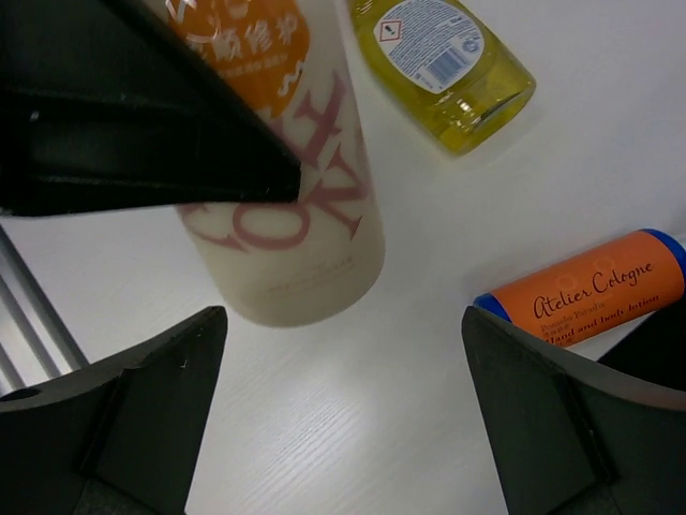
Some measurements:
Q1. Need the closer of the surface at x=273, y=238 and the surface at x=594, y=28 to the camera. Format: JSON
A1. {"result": "surface at x=273, y=238"}

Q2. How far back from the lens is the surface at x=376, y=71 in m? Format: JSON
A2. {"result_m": 0.343}

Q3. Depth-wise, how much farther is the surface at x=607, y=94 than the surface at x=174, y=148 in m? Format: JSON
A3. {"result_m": 0.241}

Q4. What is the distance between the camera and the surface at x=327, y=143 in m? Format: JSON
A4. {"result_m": 0.133}

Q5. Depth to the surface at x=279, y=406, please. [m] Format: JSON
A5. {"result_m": 0.327}

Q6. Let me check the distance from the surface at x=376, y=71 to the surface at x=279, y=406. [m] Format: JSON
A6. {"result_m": 0.280}

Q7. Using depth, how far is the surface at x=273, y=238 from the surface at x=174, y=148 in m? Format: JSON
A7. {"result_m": 0.042}

